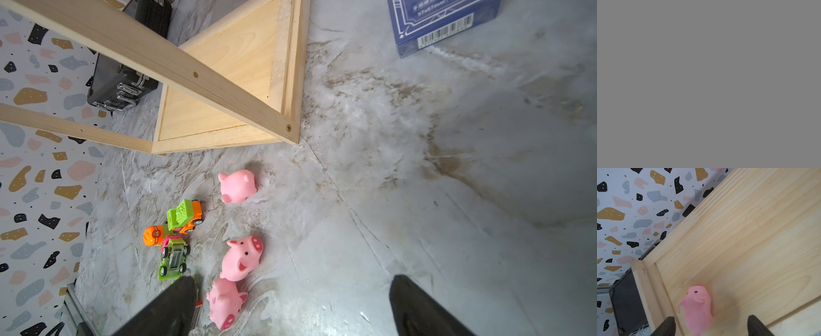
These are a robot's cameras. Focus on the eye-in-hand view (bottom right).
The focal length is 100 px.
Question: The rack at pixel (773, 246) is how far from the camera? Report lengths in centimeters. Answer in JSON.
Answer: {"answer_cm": 11.4}

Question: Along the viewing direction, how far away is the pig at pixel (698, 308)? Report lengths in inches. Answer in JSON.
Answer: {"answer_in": 4.4}

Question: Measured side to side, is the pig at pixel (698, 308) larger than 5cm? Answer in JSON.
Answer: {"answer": false}

